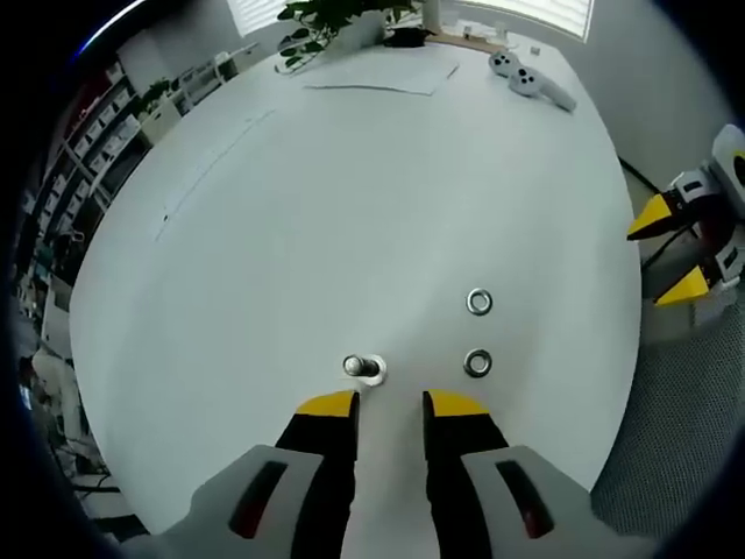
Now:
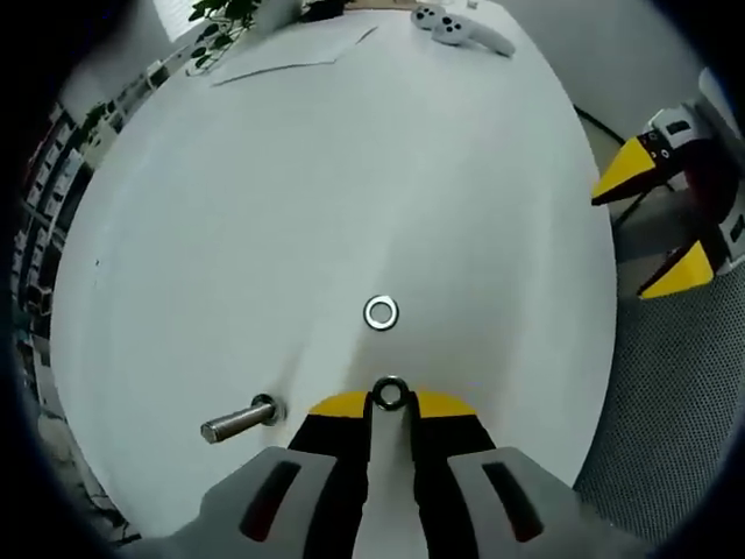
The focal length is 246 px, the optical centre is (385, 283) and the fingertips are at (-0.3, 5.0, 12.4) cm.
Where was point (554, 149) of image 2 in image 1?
[600, 195]
